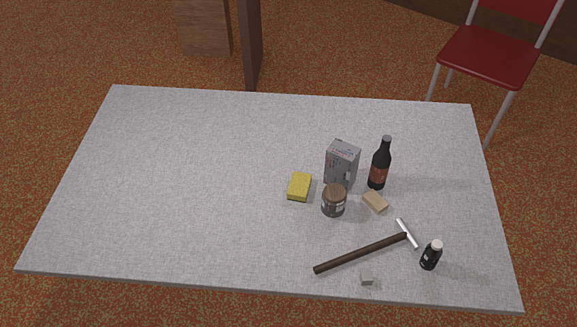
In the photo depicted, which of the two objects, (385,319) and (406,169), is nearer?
(406,169)

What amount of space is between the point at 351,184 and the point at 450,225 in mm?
341

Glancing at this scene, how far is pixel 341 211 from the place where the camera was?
4.557ft

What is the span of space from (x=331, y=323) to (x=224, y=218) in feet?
2.481

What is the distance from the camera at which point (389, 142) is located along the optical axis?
1.319m

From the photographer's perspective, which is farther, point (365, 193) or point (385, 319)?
point (385, 319)

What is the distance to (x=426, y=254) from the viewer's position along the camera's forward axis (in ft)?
4.083

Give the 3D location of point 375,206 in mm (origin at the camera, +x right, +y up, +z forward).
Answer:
(285, -139, 1411)

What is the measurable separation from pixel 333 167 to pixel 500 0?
60.82 inches

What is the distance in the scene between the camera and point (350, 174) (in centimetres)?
139.0

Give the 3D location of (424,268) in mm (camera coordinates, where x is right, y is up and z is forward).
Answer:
(405, -313, 1291)

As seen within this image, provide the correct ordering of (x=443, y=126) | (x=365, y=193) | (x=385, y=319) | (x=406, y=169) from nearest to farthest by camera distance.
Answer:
1. (x=365, y=193)
2. (x=406, y=169)
3. (x=443, y=126)
4. (x=385, y=319)

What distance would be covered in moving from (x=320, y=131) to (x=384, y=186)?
0.335 metres

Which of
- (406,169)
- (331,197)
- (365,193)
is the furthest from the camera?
(406,169)

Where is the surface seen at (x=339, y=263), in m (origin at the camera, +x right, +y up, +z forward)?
(0.153, -0.298, 1.287)

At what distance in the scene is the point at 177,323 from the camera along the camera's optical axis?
183.4 centimetres

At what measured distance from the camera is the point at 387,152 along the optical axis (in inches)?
53.36

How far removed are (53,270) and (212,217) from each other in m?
0.493

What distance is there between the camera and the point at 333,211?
4.516 ft

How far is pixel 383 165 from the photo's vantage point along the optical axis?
1.376 metres

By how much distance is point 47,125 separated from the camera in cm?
259.4

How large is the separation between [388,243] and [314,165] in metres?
0.391
